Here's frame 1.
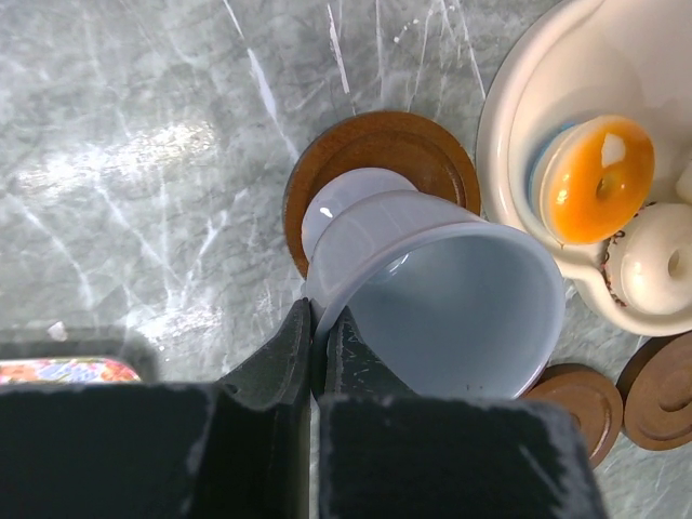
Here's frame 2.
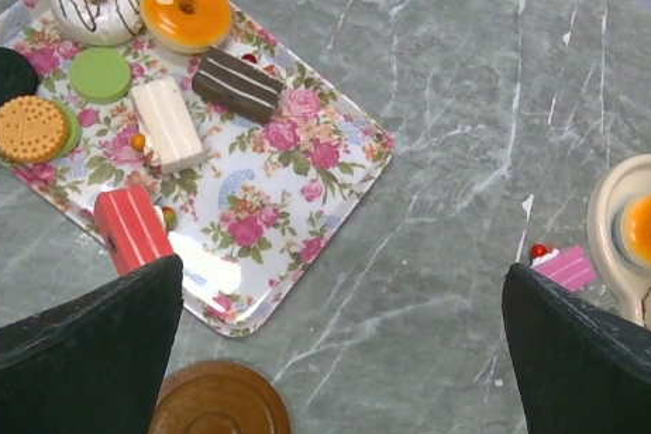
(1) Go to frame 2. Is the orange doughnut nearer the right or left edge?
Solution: left
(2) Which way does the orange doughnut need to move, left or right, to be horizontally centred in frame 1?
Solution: left
